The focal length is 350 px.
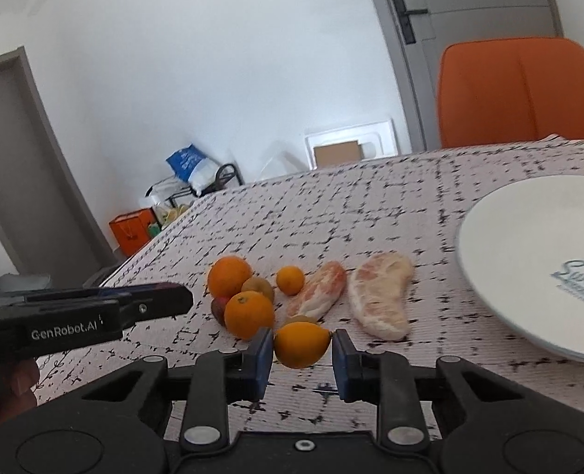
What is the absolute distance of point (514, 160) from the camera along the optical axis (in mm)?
359

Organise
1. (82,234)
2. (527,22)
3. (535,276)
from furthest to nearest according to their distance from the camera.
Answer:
(82,234) > (527,22) > (535,276)

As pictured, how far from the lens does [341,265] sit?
27.6cm

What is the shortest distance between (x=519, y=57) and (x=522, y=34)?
94.1cm

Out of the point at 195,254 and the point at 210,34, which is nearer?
the point at 195,254

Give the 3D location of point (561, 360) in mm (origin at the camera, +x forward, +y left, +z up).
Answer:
(142, -152, -68)

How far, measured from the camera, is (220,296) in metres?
0.288

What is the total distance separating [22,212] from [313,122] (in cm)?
214.6

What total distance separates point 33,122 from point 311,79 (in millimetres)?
2142

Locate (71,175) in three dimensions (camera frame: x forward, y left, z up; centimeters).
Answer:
(242.0, 182.7, 52.9)

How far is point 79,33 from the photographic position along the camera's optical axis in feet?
5.961

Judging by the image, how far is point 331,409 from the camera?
17.9 cm

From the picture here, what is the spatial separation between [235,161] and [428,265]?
74.17 inches

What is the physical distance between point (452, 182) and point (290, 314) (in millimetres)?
244

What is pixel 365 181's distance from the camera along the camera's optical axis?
1.462ft

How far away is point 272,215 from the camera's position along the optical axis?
0.451 metres

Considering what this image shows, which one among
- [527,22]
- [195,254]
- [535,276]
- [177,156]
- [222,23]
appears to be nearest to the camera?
[535,276]

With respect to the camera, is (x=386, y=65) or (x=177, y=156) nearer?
(x=386, y=65)

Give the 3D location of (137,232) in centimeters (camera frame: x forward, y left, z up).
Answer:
(239.7, 114.8, 4.0)

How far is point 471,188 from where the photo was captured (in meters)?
0.336

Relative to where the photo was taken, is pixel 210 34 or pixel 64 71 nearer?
pixel 210 34

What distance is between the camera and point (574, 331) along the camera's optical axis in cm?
14.8

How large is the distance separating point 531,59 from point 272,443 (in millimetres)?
846
